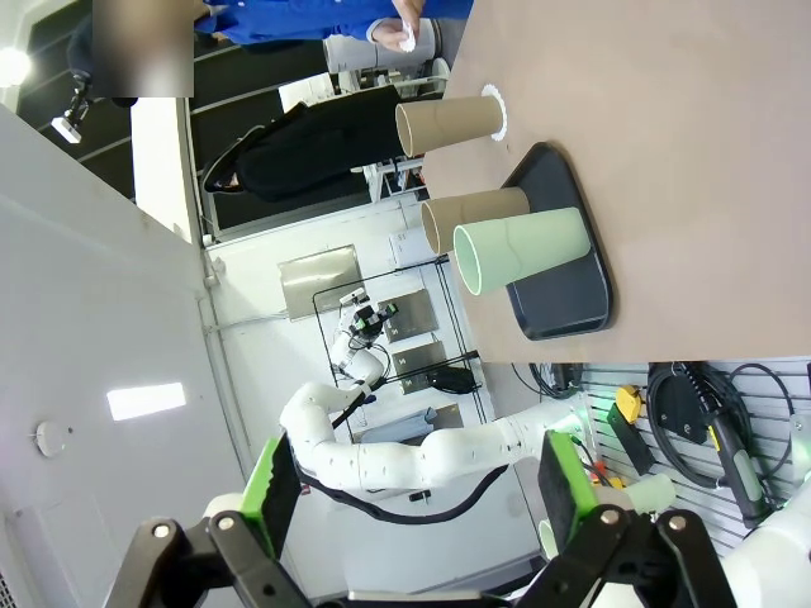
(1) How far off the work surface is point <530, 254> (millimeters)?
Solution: About 95 millimeters.
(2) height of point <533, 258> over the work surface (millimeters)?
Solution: About 91 millimeters.
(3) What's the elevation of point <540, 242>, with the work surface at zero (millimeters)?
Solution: About 79 millimeters.
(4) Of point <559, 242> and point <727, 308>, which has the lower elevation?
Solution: Point <727, 308>.
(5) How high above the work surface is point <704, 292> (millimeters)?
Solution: About 0 millimeters.
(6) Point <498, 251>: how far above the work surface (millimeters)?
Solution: About 135 millimeters.
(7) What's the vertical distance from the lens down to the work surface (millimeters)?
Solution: About 312 millimeters.
